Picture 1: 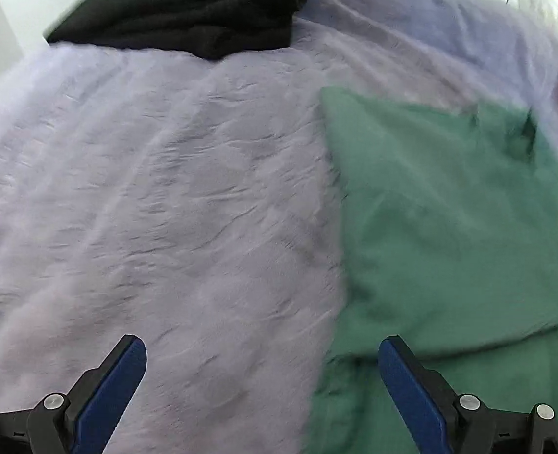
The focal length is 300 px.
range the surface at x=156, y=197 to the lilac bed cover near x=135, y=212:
2 cm
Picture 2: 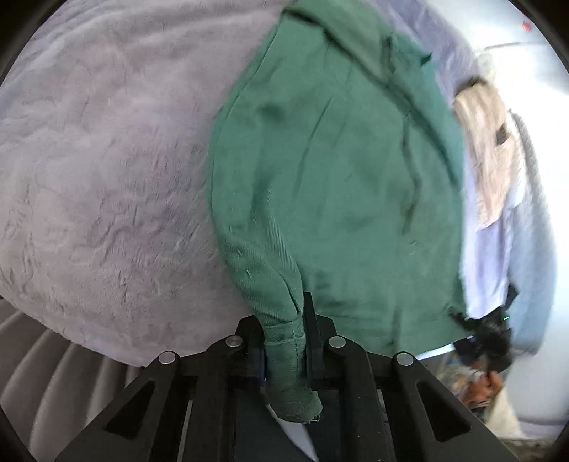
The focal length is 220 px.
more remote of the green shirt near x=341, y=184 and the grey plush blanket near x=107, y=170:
The green shirt
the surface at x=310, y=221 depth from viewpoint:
15 cm
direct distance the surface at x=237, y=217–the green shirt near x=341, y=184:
9 cm
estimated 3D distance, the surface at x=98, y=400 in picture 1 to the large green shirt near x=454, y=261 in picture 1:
21 cm
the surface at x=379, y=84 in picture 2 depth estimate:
19 cm
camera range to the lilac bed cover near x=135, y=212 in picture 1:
19 cm
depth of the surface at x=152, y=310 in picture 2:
11 cm
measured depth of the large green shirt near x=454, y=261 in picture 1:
18 cm
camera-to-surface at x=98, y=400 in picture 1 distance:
6 cm
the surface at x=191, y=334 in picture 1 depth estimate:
15 cm
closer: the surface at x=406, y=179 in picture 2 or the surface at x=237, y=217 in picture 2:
The surface at x=237, y=217 in picture 2
